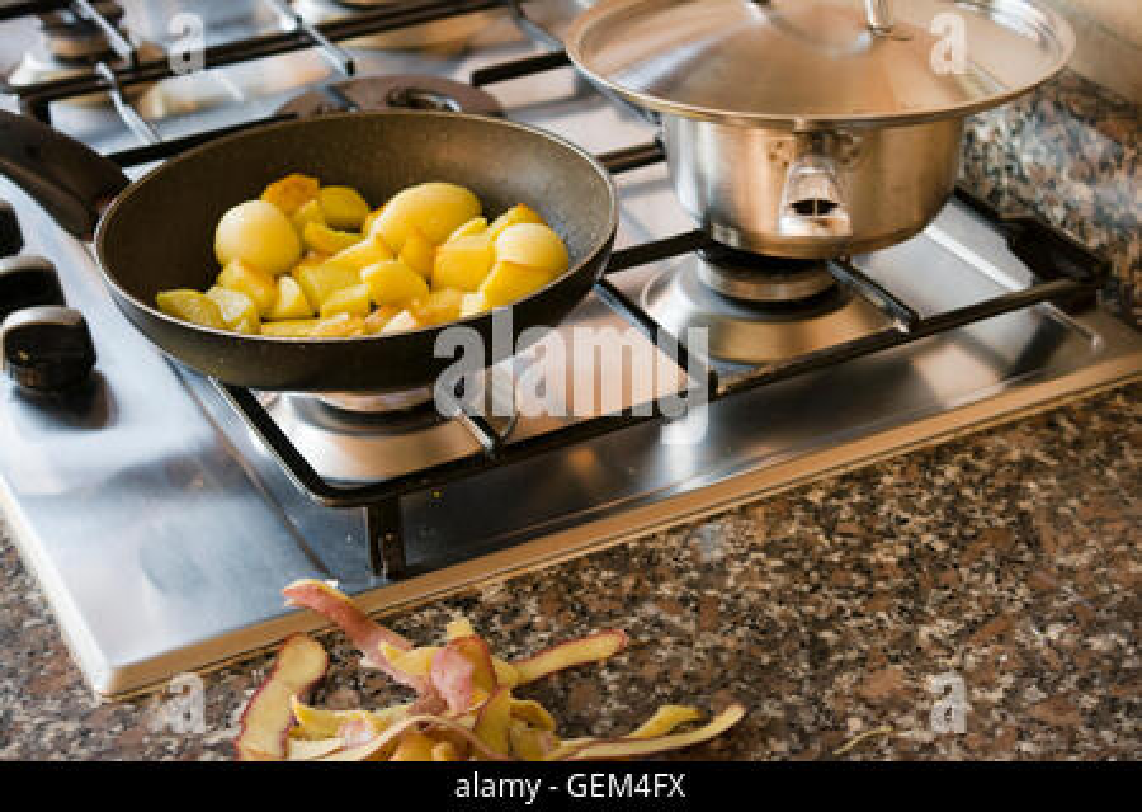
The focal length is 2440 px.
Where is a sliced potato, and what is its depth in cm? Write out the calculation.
Location: (425, 211)
Endpoints: (374, 227), (475, 199)
Size in the image = √((475 - 374)² + (227 - 199)²) = 105 px
Physical size ≈ 5.1 cm
Depth = focal length · physical size / size in the image = 2440 · 5.1 / 105 = 118.5 cm
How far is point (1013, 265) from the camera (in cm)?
125.0
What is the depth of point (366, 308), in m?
1.134
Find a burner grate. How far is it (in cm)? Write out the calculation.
Location: (907, 328)
Endpoints: (298, 480), (1089, 252)
Size in the image = √((1089 - 298)² + (480 - 252)²) = 823 px
Physical size ≈ 39.8 cm
Depth = focal length · physical size / size in the image = 2440 · 39.8 / 823 = 118.0 cm
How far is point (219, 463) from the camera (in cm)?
113.2
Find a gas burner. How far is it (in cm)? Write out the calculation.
Location: (760, 318)
Endpoints: (643, 300), (889, 323)
Size in the image = √((889 - 643)² + (323 - 300)²) = 247 px
Physical size ≈ 12.2 cm
Depth = focal length · physical size / size in the image = 2440 · 12.2 / 247 = 120.5 cm
